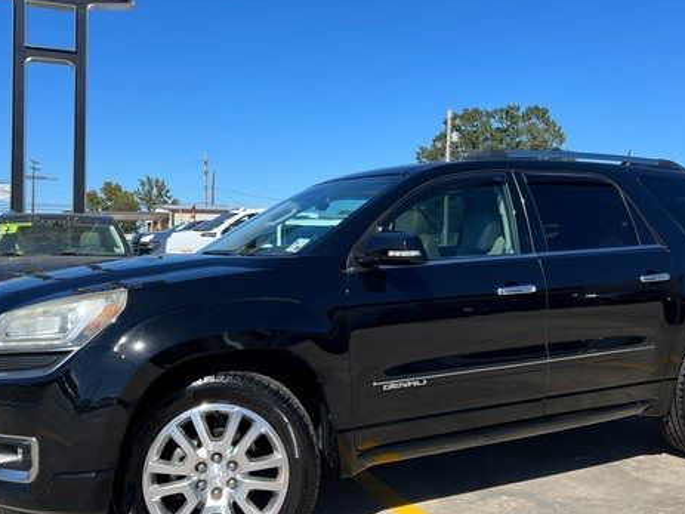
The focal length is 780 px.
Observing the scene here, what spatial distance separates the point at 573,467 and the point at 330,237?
2293 millimetres

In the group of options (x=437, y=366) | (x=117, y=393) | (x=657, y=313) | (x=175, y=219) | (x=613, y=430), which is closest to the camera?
(x=117, y=393)

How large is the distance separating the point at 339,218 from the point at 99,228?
6033mm

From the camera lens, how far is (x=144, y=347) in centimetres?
323

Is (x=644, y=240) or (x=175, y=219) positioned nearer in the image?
(x=644, y=240)

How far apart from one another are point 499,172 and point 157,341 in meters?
2.19

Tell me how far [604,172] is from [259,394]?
2687mm

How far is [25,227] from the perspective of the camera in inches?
362

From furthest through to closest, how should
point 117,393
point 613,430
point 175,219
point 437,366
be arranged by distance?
point 175,219 → point 613,430 → point 437,366 → point 117,393

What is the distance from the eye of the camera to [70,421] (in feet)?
10.4

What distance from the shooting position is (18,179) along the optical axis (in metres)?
15.4

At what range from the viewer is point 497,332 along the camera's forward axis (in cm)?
401

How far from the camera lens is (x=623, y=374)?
4.51 metres

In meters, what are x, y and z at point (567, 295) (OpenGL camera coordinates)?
(1.23, -0.21, -4.26)

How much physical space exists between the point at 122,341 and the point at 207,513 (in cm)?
82

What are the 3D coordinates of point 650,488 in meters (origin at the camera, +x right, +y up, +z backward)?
(1.76, -1.32, -4.48)

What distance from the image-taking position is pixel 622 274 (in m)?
4.49

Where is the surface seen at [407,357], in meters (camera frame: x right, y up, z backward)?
(0.31, -0.48, -3.76)

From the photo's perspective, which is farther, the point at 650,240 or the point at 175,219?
the point at 175,219

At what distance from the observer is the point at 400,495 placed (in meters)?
4.38

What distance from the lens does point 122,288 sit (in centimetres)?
335

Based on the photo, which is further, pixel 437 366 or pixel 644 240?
pixel 644 240

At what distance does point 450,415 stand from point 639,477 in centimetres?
154
